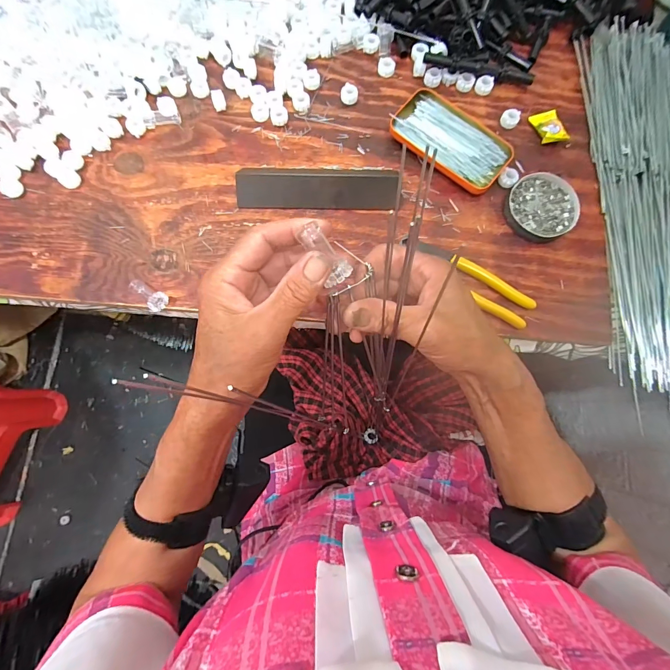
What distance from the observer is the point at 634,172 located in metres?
0.429

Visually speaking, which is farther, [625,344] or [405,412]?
[405,412]

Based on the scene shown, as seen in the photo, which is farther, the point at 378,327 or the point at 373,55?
the point at 373,55

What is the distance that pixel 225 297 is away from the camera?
22.1 cm

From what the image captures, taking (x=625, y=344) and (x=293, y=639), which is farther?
(x=625, y=344)

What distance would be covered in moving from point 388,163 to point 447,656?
459 millimetres

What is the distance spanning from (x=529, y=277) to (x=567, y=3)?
371 millimetres

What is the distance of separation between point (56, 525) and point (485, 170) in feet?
4.705

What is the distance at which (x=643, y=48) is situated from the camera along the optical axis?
17.91 inches

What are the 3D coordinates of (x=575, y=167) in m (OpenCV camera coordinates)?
(0.303, -0.212, 0.442)

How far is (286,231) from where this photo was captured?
22.9cm

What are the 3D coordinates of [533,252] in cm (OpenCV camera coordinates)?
(23.7, -9.9, 41.8)

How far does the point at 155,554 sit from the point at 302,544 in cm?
11.3

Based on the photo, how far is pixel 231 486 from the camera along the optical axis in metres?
0.305

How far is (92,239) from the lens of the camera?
41.9 centimetres

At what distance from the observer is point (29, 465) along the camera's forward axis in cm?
106.9

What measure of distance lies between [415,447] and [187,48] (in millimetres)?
613

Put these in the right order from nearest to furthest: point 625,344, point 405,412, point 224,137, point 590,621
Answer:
point 590,621, point 625,344, point 224,137, point 405,412

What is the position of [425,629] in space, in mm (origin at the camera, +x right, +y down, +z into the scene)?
(46, 148, 177)

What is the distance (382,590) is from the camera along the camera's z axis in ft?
0.667

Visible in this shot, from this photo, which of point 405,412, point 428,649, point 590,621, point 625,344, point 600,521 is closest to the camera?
point 428,649

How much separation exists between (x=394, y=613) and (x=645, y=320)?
42.9 cm

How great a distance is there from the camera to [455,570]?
21.8cm
